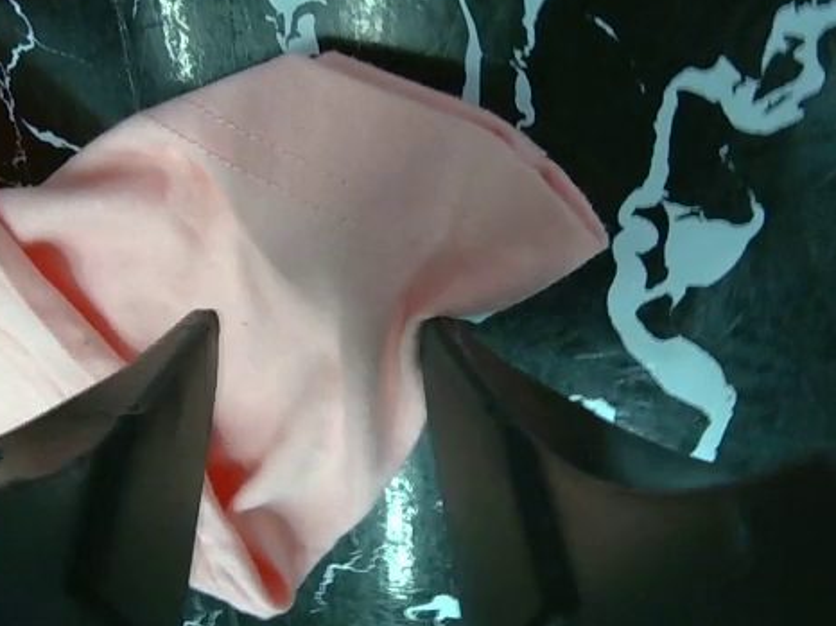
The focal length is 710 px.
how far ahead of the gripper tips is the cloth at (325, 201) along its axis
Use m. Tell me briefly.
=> The gripper's remaining advance to be level with the cloth at (325, 201) is 0.013 m.
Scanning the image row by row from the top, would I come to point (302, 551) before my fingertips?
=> No.
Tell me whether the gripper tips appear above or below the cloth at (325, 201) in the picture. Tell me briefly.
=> The gripper tips appear below the cloth at (325, 201) in the picture.
